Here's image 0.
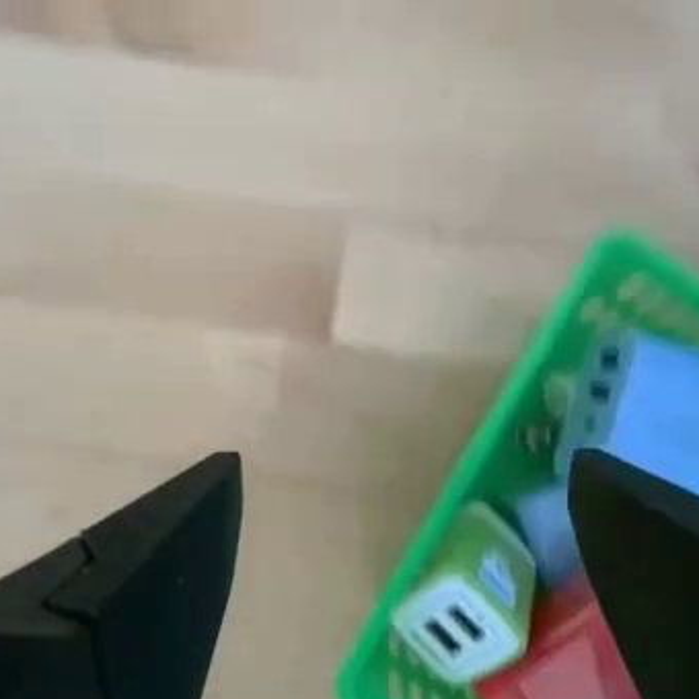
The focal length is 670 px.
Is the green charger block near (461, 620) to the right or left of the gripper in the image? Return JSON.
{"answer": "right"}
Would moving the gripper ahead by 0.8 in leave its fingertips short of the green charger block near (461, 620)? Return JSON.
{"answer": true}
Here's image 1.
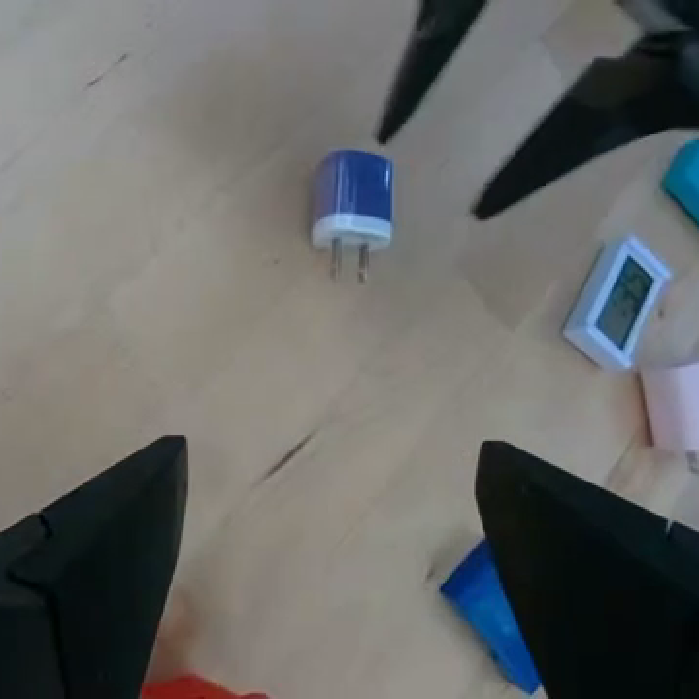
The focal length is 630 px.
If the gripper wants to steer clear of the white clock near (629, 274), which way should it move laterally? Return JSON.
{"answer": "left"}
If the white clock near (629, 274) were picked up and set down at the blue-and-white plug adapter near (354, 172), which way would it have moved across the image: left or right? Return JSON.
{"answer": "left"}
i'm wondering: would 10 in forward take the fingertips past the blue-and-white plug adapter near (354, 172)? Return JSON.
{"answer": true}
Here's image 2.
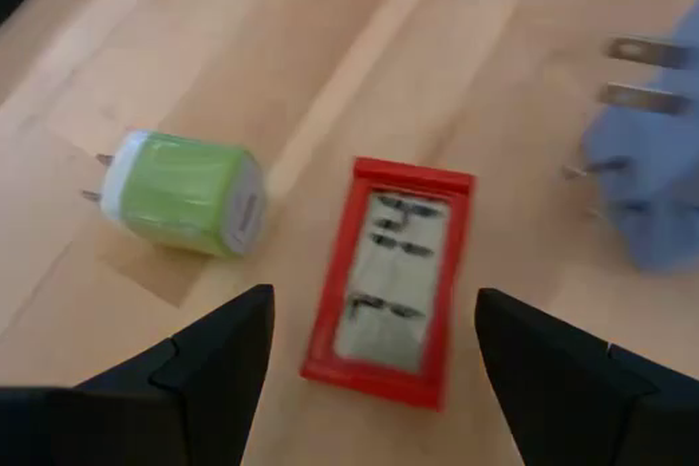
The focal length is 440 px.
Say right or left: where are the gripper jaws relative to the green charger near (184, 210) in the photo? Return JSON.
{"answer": "right"}
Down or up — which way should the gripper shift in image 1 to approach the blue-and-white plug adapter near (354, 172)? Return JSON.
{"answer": "up"}
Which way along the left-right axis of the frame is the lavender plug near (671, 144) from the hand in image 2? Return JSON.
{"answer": "right"}
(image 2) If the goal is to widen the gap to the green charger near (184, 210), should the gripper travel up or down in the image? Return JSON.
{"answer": "down"}
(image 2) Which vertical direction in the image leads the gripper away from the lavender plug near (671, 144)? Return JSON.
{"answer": "down"}
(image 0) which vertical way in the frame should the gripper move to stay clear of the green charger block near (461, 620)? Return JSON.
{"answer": "up"}
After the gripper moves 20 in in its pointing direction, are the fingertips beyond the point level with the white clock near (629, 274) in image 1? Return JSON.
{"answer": true}
